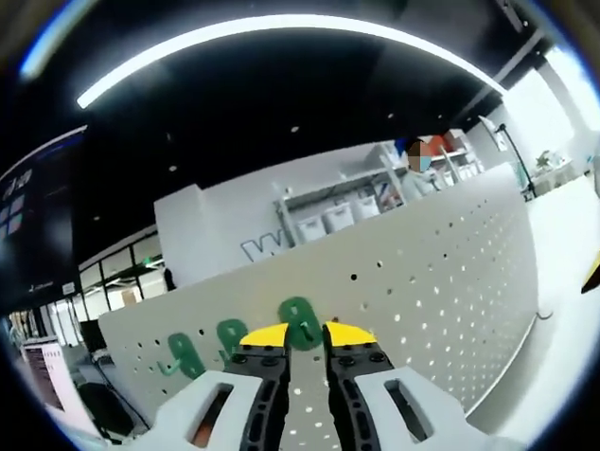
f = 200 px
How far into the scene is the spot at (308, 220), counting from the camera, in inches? 82.9 in
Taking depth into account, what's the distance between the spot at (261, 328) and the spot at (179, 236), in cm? 275.1 cm
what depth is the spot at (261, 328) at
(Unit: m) 0.134 m
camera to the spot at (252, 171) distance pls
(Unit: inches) 111.3 in
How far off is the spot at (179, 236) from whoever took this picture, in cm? 236.9 cm
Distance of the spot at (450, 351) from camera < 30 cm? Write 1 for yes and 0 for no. 1
